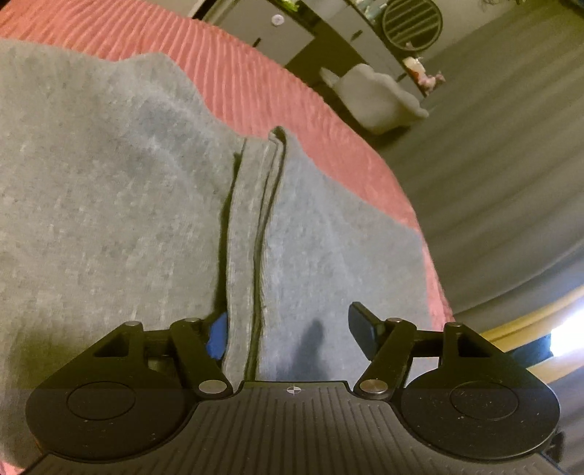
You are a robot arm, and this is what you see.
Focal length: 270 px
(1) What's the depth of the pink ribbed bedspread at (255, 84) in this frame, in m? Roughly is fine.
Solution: 0.30 metres
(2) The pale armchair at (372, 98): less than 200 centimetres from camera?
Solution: yes
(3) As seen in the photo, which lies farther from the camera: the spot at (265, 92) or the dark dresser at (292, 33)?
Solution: the dark dresser at (292, 33)
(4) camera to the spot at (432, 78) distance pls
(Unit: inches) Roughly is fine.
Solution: 51 inches
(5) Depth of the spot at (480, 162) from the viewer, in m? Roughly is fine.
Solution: 1.01 metres
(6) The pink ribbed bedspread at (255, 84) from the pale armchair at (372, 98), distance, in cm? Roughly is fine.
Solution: 98 centimetres
